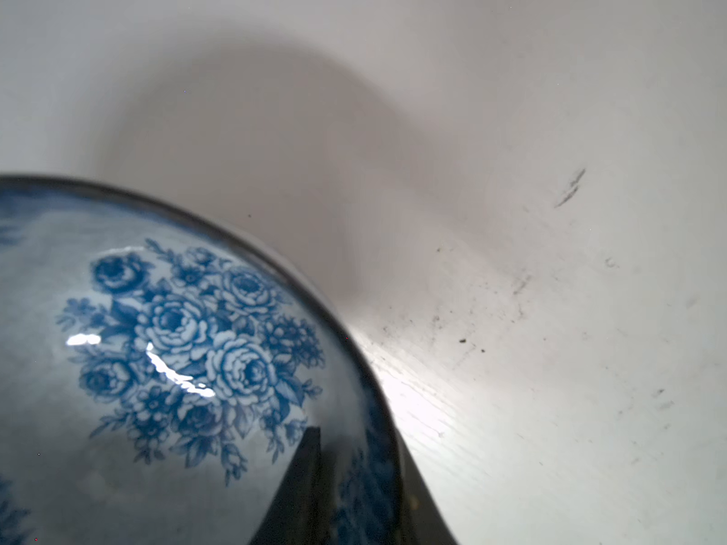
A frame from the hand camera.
Operator: What's the 3D distance the surface at 241,193 to the floral bowl near 179,330?
A. 0.027 meters B. 0.070 meters C. 0.044 meters D. 0.017 meters
Robot: C
Operator: What's the distance from my viewpoint to the floral bowl near 179,330?
A. 0.150 meters B. 0.091 meters
Robot: B
Operator: How much distance separates the camera from the surface at 81,412?
A. 0.088 meters B. 0.051 meters C. 0.017 meters D. 0.029 meters
Robot: A
Operator: How far back from the lens is the surface at 384,238?
A. 0.250 meters B. 0.160 meters C. 0.103 meters
Robot: C
Operator: What's the 3D distance the surface at 384,238 to the surface at 391,70?
A. 0.024 meters B. 0.046 meters
Robot: B
Operator: what is distance of the surface at 286,215 to the camera
A. 0.045 meters B. 0.099 meters
Robot: B
Operator: Would the surface at 391,70 be farther from the viewpoint than the surface at 562,372?
A. No B. Yes
Robot: A
Operator: Tell me the distance from the viewpoint to the surface at 203,101.
A. 0.009 meters B. 0.040 meters C. 0.087 meters D. 0.019 meters
Robot: C
